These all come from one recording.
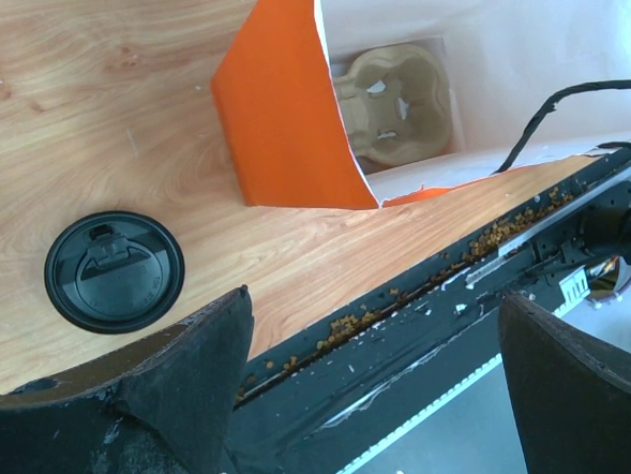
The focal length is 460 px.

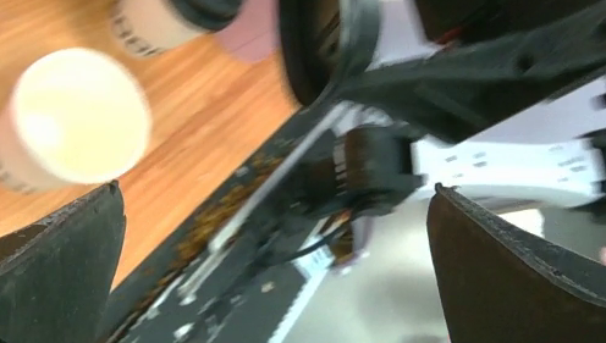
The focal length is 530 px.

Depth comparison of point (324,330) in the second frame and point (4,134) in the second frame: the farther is point (324,330) in the second frame.
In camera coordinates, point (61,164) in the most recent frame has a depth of 31.4 centimetres.
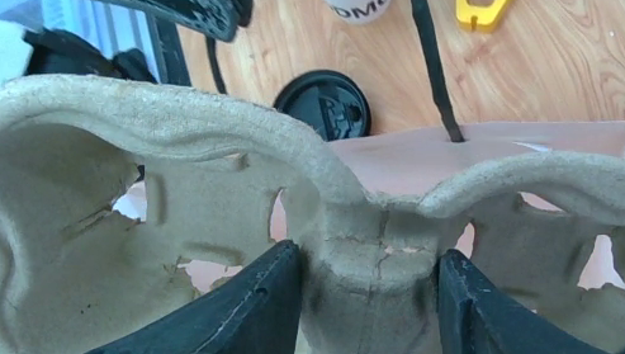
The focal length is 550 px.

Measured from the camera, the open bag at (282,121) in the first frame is 25.1 centimetres away.
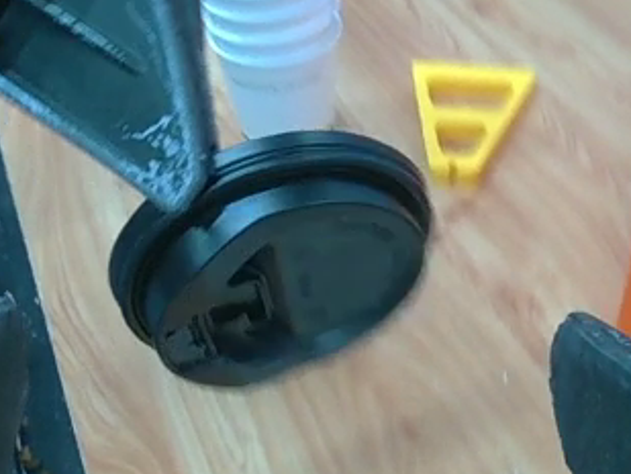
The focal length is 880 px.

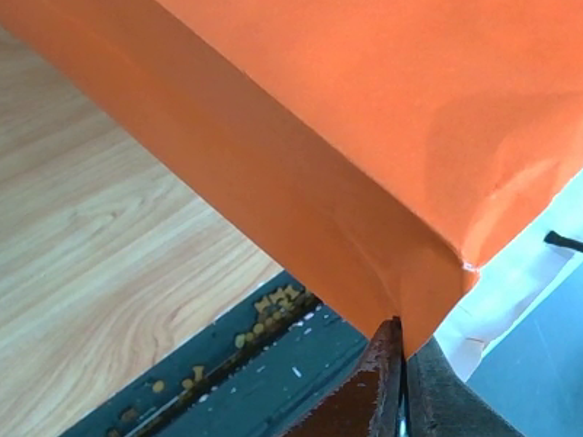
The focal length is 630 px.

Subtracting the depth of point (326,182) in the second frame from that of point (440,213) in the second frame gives -44.0 centimetres.
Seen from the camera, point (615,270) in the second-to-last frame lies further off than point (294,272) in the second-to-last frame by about 32.4 centimetres.
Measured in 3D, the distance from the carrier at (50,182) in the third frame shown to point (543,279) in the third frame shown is 13.1 centimetres.
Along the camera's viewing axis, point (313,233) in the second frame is 62.2 centimetres out.
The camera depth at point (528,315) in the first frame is 11.3 centimetres.
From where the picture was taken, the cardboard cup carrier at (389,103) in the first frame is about 45.0 centimetres away.
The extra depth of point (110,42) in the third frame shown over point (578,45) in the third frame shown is 18.3 centimetres.
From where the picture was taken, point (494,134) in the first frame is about 40.2 centimetres away.
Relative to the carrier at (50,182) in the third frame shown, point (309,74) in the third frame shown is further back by 36.6 centimetres.
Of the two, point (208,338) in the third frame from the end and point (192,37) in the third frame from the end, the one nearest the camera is point (208,338) in the third frame from the end.
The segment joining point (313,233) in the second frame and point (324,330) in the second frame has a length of 10.7 centimetres.
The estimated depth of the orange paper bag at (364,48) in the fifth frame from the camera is 10.4 centimetres.
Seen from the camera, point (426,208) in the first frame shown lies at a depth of 49.3 centimetres.
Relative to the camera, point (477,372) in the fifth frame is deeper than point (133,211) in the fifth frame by 13.4 centimetres.
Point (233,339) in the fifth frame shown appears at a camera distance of 39.7 centimetres.
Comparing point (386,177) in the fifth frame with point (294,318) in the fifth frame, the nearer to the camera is point (386,177) in the fifth frame.
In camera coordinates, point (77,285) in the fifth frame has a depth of 33.2 centimetres.
